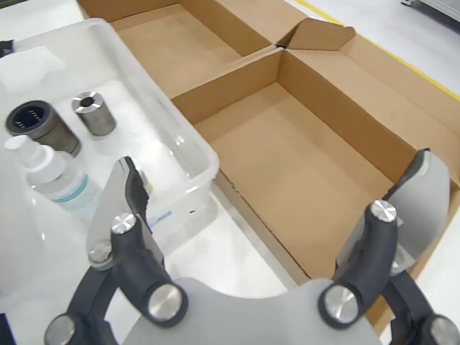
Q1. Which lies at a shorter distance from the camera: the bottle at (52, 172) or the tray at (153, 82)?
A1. the bottle

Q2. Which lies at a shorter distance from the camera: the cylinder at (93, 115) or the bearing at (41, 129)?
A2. the bearing

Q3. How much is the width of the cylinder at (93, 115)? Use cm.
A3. around 3.7 cm

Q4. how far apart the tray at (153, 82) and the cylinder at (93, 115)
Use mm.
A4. around 104 mm

